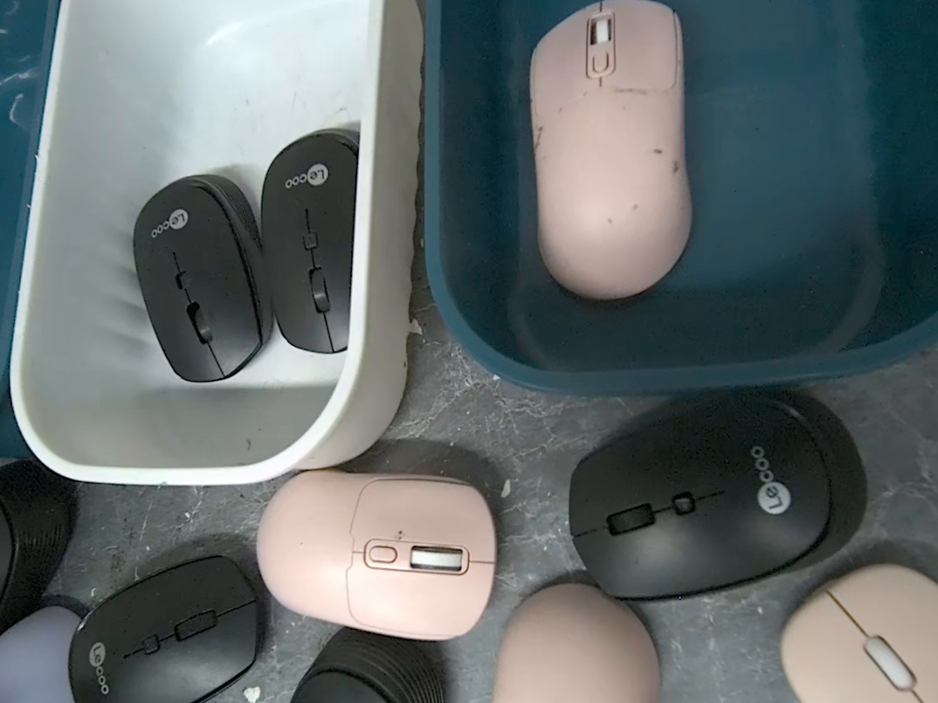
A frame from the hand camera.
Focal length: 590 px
Between the white bin at column 238, row 33 and the pale pink oval mouse at column 605, row 80, the one that comes first in depth is the pale pink oval mouse.
The pale pink oval mouse at column 605, row 80 has a width of 54mm.
The actual length of the pale pink oval mouse at column 605, row 80 is close to 110mm.
